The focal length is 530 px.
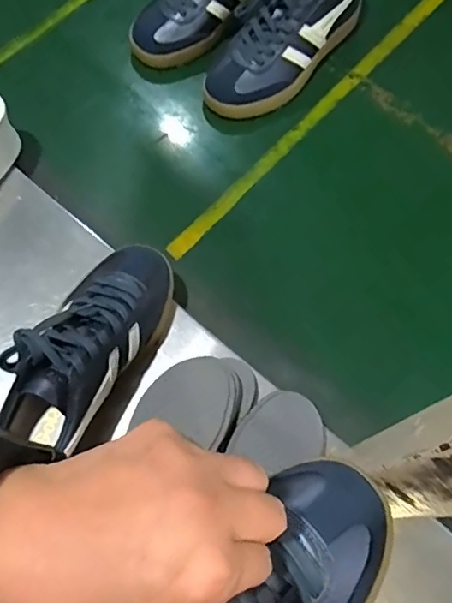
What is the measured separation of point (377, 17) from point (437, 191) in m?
0.33

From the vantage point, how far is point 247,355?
1.846ft

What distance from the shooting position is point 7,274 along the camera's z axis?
1.826 ft

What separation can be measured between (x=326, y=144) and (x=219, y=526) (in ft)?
1.73

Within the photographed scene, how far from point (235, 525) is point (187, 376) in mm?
277

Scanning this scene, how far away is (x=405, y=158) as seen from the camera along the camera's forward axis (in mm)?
599

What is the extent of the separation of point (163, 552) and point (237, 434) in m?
0.29

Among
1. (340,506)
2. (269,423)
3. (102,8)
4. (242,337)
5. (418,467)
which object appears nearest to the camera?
(418,467)

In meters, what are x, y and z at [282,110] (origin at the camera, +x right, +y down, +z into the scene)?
(0.070, -0.239, 0.691)

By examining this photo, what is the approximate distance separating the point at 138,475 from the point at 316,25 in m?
0.63

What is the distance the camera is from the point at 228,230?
61.7 cm

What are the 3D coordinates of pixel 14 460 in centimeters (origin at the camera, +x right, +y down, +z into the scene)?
(-8.4, 6.3, 20.6)

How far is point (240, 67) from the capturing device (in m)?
0.65

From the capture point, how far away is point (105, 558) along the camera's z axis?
179mm

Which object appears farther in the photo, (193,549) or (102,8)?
(102,8)

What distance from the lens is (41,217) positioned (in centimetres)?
57.4

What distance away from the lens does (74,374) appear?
416 millimetres

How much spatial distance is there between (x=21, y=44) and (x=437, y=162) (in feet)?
1.75

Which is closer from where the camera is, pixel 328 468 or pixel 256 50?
pixel 328 468

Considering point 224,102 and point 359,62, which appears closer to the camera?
point 224,102

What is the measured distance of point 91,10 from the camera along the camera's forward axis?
72.2 cm

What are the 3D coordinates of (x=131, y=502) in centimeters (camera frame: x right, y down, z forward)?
(-3.4, 7.2, 18.7)

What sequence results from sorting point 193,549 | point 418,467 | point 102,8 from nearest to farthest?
point 193,549 < point 418,467 < point 102,8
